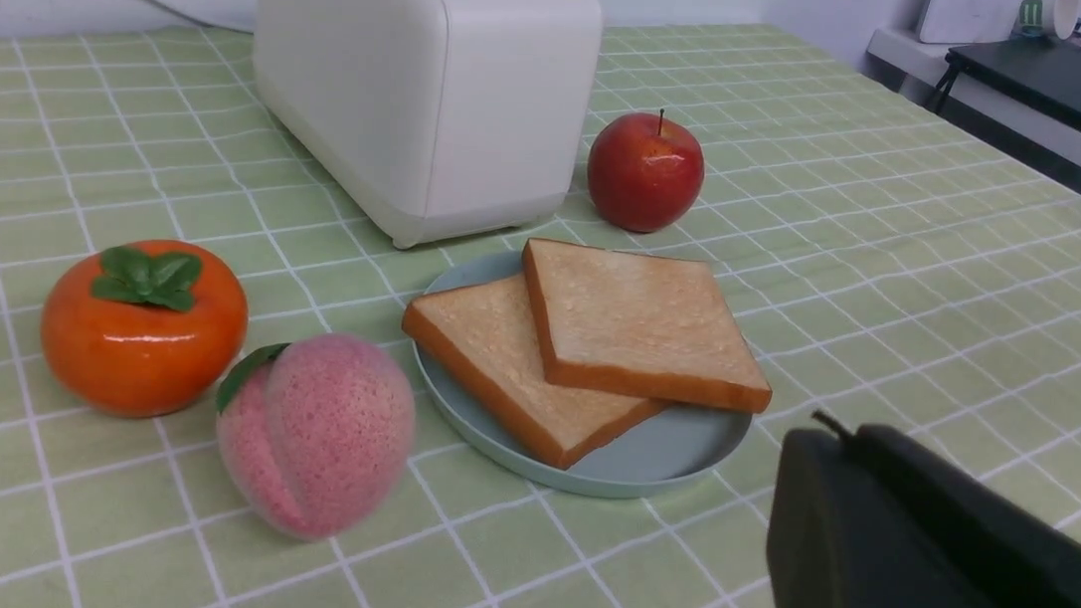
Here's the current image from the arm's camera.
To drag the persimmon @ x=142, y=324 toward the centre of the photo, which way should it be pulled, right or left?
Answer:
right
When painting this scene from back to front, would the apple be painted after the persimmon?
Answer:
no
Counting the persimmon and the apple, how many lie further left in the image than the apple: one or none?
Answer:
one
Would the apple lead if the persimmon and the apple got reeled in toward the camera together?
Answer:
no
